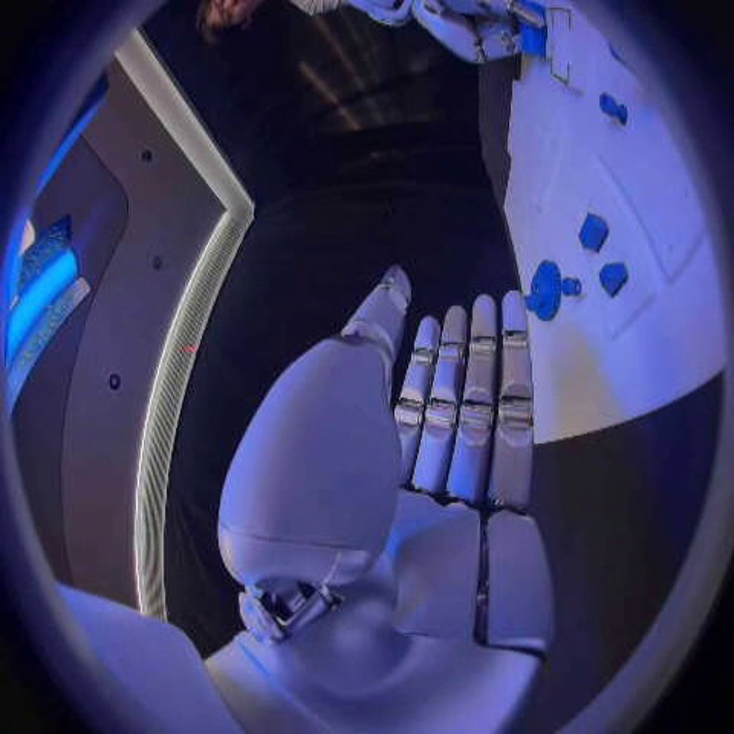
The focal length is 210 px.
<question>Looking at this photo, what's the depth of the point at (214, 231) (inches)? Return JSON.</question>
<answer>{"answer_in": 44.2}</answer>
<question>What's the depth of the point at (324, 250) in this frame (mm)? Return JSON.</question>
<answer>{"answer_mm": 910}</answer>
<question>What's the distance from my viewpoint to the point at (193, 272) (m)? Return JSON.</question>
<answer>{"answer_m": 1.028}</answer>
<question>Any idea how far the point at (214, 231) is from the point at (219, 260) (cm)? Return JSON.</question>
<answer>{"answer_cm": 18.8}</answer>
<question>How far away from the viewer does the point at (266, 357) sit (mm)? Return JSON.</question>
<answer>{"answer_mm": 833}</answer>
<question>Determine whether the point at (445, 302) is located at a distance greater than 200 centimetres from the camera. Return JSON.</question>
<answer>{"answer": false}</answer>
